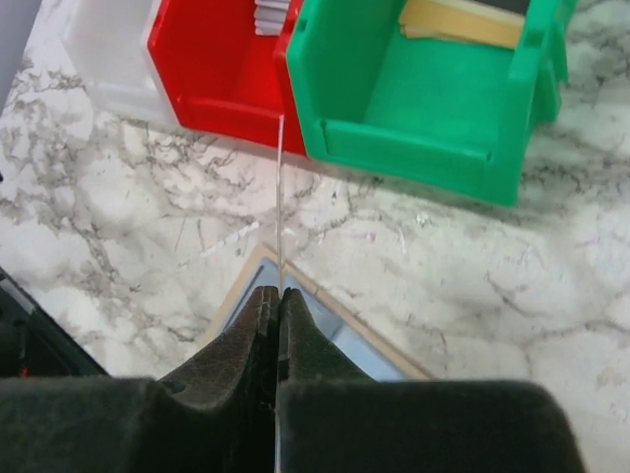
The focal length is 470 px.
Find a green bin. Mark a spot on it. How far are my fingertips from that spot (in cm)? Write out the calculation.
Where the fingertips would meet: at (281, 298), depth: about 14.9 cm
Green bin: at (421, 108), depth: about 27.7 cm
Forward = object depth - fingertip depth = 27.7 - 14.9 = 12.8 cm
Right of the fingertips: about 7.8 cm
Down from the fingertips: about -9.6 cm
Total distance = sqrt(forward^2 + right^2 + down^2) = sqrt(12.8^2 + 7.8^2 + (-9.6)^2) = 17.8 cm
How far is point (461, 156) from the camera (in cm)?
21.8
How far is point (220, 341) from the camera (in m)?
0.10
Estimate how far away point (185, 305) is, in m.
0.36
